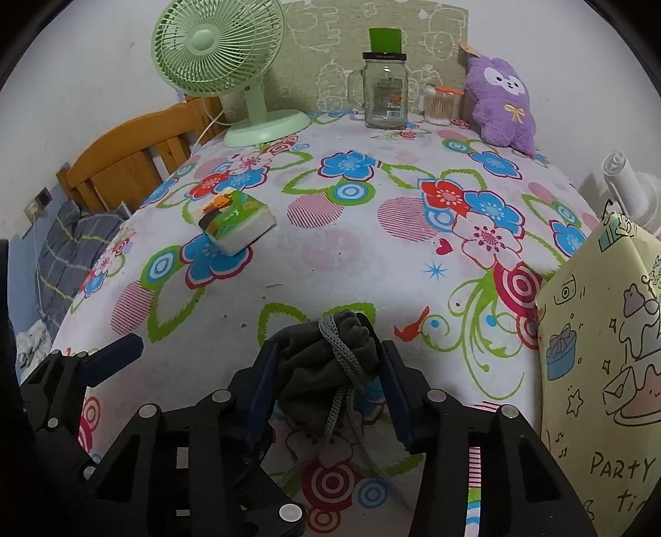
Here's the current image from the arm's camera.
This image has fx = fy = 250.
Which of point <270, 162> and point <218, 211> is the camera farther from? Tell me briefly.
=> As for point <270, 162> and point <218, 211>, the farther away is point <270, 162>.
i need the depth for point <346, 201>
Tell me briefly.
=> Seen from the camera, point <346, 201> lies at a depth of 23.7 centimeters.
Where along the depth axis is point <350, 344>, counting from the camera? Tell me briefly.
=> From the lens, point <350, 344> is about 10.9 centimeters away.
